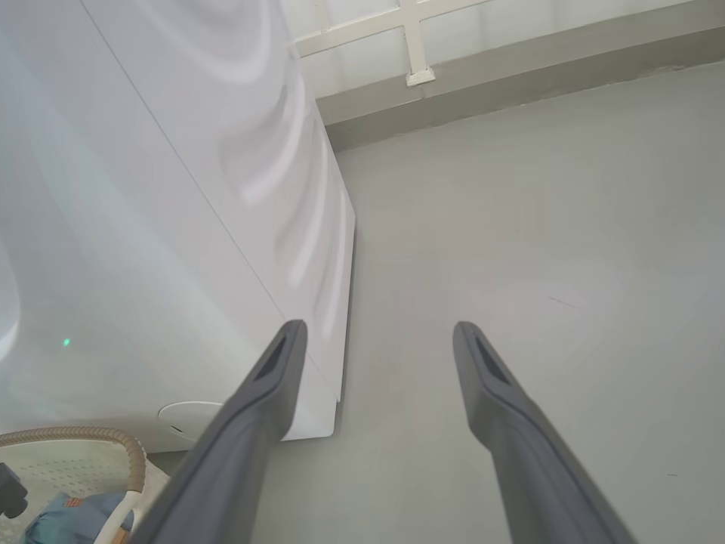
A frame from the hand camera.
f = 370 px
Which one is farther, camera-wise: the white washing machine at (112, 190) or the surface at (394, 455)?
The surface at (394, 455)
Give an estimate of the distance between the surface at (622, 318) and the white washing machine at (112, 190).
511 millimeters
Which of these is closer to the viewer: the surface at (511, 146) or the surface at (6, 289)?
The surface at (6, 289)
